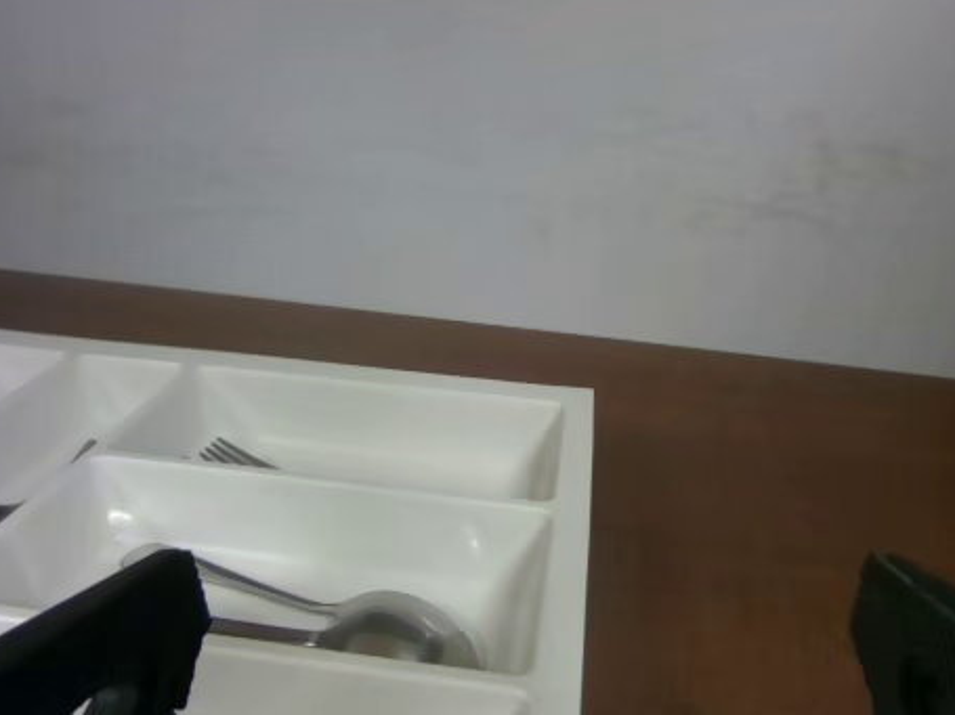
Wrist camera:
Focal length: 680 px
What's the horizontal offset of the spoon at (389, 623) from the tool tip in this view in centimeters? Left by 6.1 centimetres
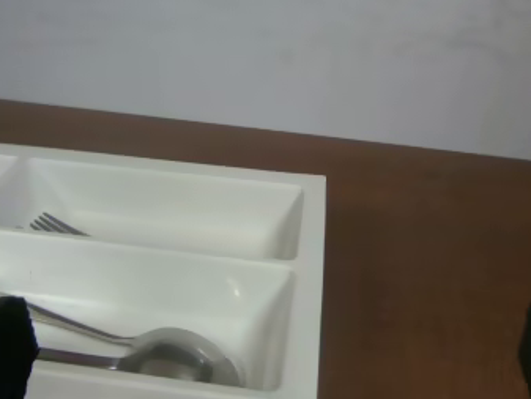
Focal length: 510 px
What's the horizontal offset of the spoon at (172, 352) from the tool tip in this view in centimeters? Left by 6.1 centimetres
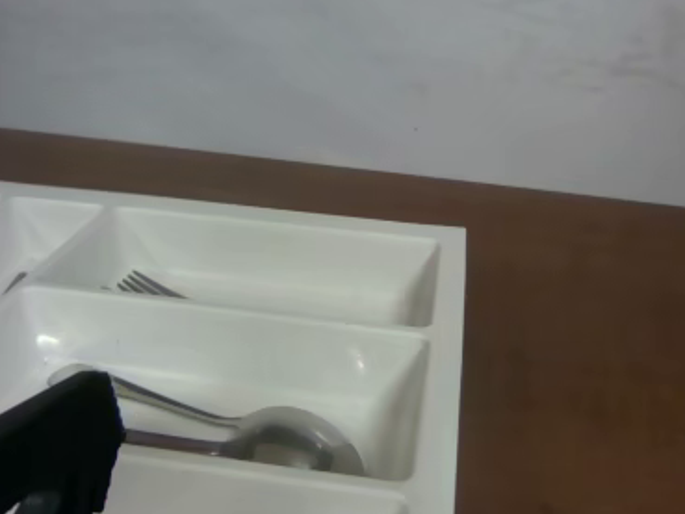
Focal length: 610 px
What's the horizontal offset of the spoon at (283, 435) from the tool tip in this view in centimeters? Left by 6.1 centimetres
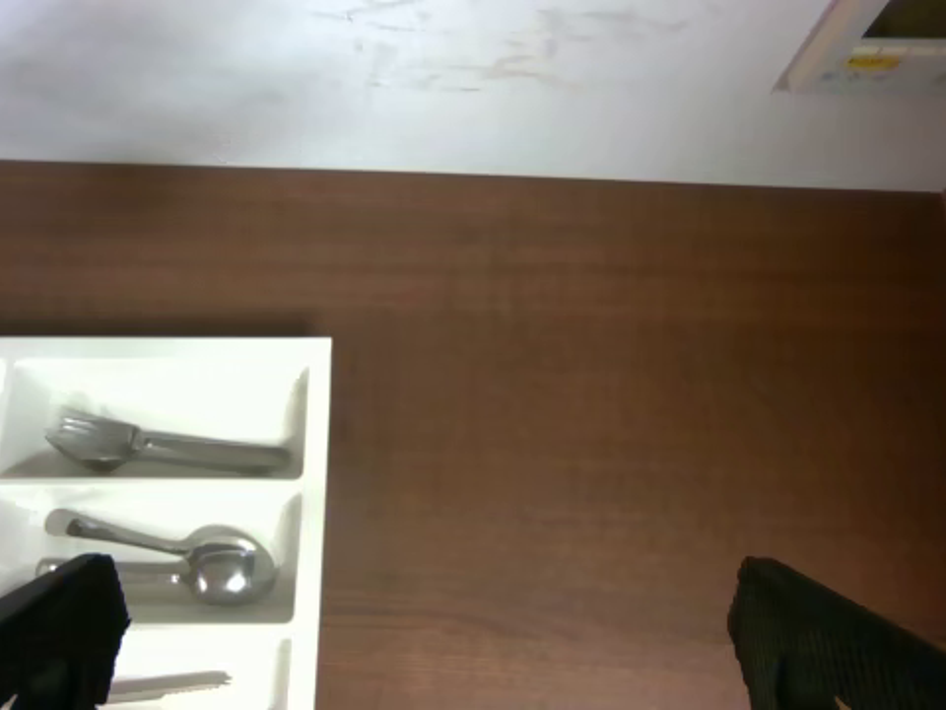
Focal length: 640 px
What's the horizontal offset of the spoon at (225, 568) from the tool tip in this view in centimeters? Left by 15.3 centimetres
